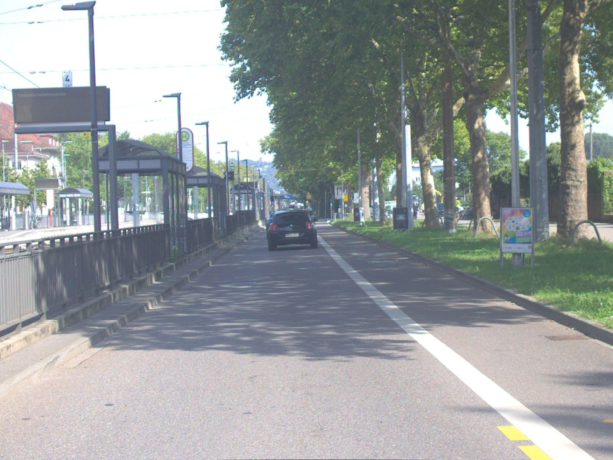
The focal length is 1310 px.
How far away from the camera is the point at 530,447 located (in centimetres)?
842

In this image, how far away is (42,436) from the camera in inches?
353

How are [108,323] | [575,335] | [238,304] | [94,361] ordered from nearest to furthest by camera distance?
[94,361]
[575,335]
[108,323]
[238,304]

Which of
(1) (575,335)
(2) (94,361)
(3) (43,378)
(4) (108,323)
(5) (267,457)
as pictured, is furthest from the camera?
(4) (108,323)

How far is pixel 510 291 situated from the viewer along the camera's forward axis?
68.6 ft

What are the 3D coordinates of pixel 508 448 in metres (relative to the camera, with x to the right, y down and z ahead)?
(1.27, 1.36, 8.24)

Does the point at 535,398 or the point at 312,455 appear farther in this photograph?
the point at 535,398

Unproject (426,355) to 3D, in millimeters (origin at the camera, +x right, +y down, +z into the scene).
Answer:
(1224, 1267, 13371)

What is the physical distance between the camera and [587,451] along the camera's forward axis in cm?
825

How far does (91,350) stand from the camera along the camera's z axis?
1406 cm

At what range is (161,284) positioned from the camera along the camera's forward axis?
2540 cm

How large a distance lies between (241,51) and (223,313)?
3909cm

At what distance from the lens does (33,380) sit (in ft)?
36.9

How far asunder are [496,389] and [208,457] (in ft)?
11.7

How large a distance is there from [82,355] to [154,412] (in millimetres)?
3905

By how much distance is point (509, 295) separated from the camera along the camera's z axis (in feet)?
68.1

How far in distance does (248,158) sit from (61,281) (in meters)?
58.4

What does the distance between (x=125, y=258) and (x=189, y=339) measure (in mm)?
6150

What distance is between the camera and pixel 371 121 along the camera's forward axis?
79662 mm

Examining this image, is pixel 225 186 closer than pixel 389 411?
No

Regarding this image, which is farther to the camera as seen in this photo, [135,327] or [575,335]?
[135,327]

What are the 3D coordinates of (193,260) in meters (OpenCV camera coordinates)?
(-2.89, 0.77, 33.53)

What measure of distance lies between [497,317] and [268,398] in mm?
7430
